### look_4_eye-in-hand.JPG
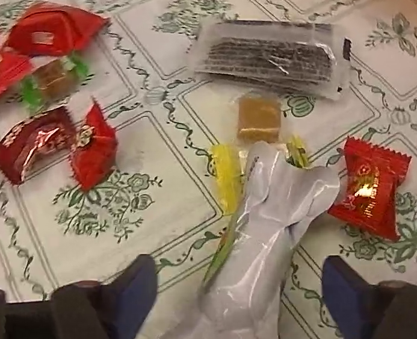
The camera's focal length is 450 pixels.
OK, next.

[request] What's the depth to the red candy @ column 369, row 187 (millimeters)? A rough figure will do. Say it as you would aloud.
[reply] One hundred eighty-six millimetres
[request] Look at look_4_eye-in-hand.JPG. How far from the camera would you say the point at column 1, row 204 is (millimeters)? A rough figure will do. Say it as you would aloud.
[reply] Two hundred thirteen millimetres
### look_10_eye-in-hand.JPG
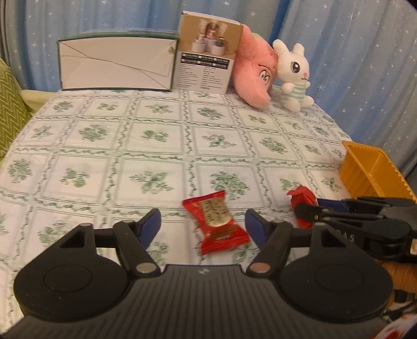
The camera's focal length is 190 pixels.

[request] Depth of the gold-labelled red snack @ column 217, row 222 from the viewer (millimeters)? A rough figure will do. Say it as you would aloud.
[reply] One hundred seventy-six millimetres
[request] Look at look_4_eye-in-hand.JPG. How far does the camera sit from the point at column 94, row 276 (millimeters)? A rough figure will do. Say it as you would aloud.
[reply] One hundred ninety-two millimetres
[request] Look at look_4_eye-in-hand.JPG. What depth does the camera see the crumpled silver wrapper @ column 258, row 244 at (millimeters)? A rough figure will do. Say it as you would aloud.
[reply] One hundred seventy millimetres
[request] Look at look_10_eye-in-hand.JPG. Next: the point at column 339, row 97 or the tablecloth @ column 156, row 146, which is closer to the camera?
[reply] The tablecloth @ column 156, row 146
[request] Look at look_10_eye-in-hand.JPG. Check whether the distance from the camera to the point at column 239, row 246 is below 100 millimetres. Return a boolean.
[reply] False
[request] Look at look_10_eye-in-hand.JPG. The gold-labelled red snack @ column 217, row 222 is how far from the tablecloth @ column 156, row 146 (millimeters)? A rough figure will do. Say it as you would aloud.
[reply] One hundred fifty millimetres
